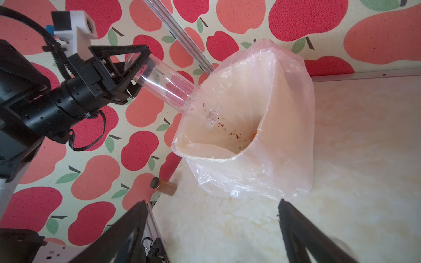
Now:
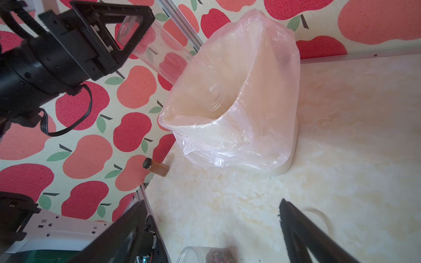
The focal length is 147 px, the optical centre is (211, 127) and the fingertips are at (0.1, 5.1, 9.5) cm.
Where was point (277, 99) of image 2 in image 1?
[294, 130]
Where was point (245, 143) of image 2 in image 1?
[265, 177]
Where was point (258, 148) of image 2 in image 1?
[279, 183]
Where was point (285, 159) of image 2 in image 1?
[306, 192]
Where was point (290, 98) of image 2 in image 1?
[307, 129]
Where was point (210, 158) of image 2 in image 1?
[226, 188]
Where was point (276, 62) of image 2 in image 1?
[290, 92]
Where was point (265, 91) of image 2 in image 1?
[282, 124]
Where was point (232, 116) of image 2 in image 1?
[252, 152]
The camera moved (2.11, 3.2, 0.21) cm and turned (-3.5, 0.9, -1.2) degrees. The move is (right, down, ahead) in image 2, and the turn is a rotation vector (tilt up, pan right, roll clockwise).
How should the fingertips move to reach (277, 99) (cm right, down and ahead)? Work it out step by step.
Same point in image 1: (294, 130)
Lens distortion: small, but non-square pixels can throw off triangulation
Estimated depth ≈ 21.6 cm
Right of the camera ≈ 9.7 cm
Down from the camera ≈ -3.8 cm
Offset = (right, down, depth) - fingertips = (9.7, -3.8, 21.6) - (0.1, 5.1, 9.5) = (9.6, -8.9, 12.1) cm
If I closed now, would that point be between the fingertips? no
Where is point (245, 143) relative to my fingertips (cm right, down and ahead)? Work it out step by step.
Same point in image 1: (265, 177)
Lens distortion: small, but non-square pixels can throw off triangulation
Estimated depth ≈ 20.0 cm
Right of the camera ≈ 4.7 cm
Down from the camera ≈ 2.0 cm
Offset = (right, down, depth) - fingertips = (4.7, 2.0, 20.0) - (0.1, 5.1, 9.5) = (4.6, -3.1, 10.5) cm
If I closed now, would that point be between the fingertips? no
